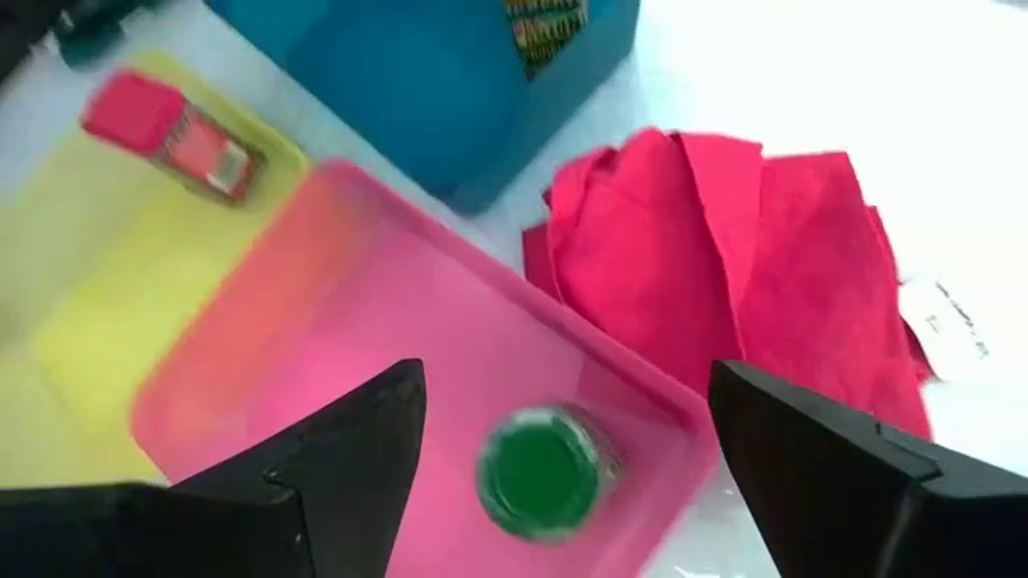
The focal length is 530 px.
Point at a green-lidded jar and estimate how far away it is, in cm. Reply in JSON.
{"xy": [538, 471], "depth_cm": 17.9}
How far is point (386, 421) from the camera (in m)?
0.084
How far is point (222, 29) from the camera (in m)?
0.444
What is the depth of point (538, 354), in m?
0.302
